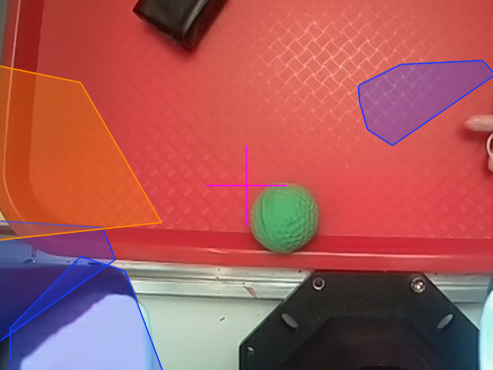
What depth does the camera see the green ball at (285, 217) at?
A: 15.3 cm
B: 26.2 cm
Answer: B: 26.2 cm
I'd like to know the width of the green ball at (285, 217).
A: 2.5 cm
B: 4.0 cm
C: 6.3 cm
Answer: B: 4.0 cm
